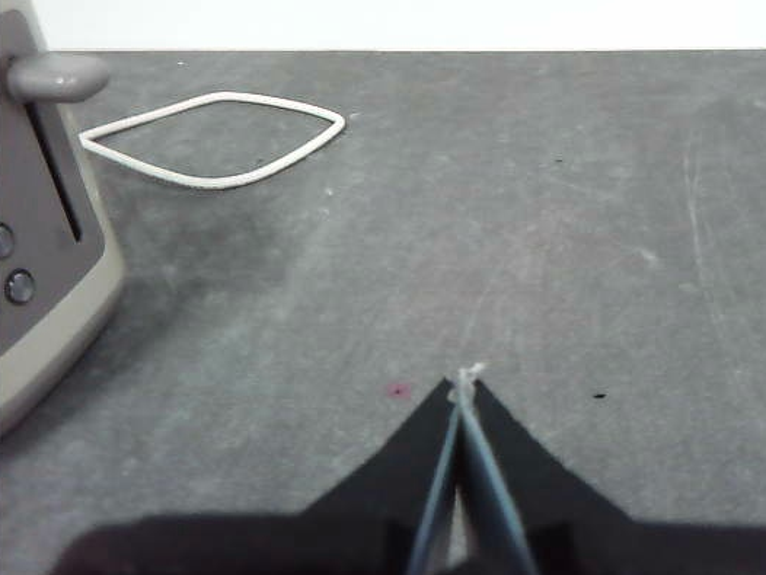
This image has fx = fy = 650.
What's the lateral misalignment of the button at (x=18, y=288) relative to the jaws in cm?
17.3 centimeters to the left
What's the approach distance from the fingertips to the button at (x=18, y=288) in cm?
11.9 centimeters
